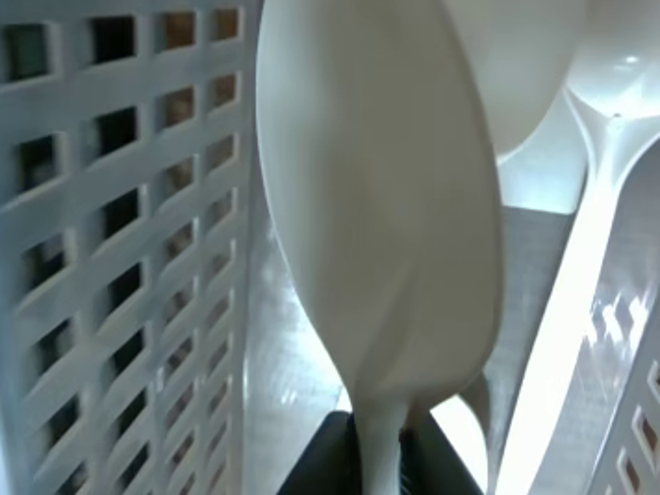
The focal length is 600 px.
Query: Pixel column 232, row 369 — depth?
Result: 6.4 in
Query: If I'm looking through this camera, how far away is pixel column 219, row 141?
Result: 5.1 in
Query: I'm wondering how far pixel column 253, row 427 is from pixel column 217, row 314.
Result: 1.9 in
Query: If I'm looking through this camera, how far away is pixel column 230, row 451?
Result: 6.8 in
